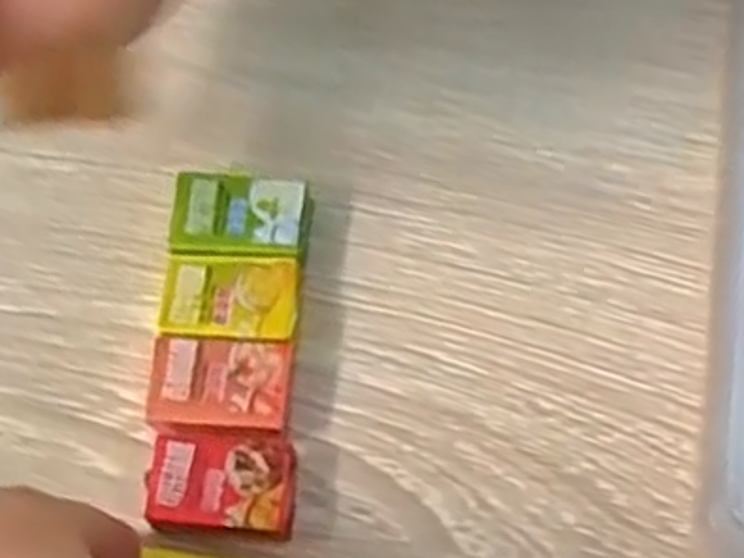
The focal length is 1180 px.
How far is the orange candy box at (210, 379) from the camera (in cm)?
21.6
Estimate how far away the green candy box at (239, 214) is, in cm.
22.6
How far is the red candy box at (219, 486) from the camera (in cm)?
21.1
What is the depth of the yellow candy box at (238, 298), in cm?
22.1
